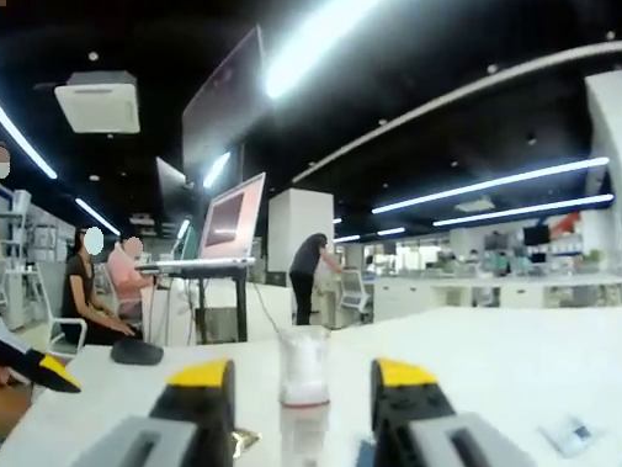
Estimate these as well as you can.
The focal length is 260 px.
the point at (298, 392) z distance from camera - 0.12 m.
closer to camera (the point at (428, 332) vs the point at (282, 224)) - The point at (428, 332).
the point at (444, 146) z distance from camera - 3.28 m.
depth reading for the point at (198, 158) - 0.88 m.
depth of the point at (275, 47) - 1.80 m.
